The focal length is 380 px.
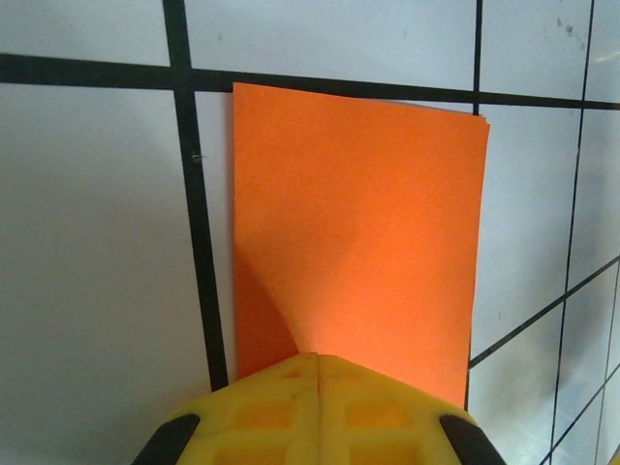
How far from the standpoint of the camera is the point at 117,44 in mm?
61

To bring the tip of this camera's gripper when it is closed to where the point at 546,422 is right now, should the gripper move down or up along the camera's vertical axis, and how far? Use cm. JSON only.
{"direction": "down", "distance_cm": 7.4}

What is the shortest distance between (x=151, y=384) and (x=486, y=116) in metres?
0.130

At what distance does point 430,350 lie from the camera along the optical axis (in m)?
0.130

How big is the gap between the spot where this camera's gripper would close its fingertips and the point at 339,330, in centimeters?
1.4

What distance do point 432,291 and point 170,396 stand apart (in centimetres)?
8.6

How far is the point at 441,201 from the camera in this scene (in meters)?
0.121

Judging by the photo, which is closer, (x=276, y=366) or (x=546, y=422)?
(x=276, y=366)

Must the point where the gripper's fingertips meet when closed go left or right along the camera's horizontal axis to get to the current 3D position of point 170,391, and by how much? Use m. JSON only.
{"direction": "left", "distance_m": 0.029}

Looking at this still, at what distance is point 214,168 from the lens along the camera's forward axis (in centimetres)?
7.4

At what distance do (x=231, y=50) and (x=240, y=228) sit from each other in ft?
0.113

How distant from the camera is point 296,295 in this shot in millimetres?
91

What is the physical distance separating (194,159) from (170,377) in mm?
42

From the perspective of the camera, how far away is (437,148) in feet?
0.382

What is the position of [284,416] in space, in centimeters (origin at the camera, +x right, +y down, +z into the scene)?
(-0.4, 3.4, 7.1)

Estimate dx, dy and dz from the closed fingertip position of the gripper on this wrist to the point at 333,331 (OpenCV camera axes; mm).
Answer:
(5, -9, 6)

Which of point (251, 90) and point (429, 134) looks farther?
point (429, 134)

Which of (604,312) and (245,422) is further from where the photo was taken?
(604,312)

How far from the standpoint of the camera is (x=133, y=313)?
6.9cm

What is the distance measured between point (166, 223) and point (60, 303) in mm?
21

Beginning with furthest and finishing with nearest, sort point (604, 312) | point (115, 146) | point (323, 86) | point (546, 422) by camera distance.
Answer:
point (604, 312) → point (546, 422) → point (323, 86) → point (115, 146)

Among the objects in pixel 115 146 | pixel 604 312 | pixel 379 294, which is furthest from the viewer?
pixel 604 312

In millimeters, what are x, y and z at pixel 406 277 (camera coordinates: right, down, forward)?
(30, 13, 116)

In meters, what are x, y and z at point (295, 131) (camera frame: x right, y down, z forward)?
(-0.003, -0.023, 0.084)

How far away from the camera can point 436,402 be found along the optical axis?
68 mm

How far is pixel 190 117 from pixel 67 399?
0.053 metres

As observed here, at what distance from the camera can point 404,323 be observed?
4.67 inches
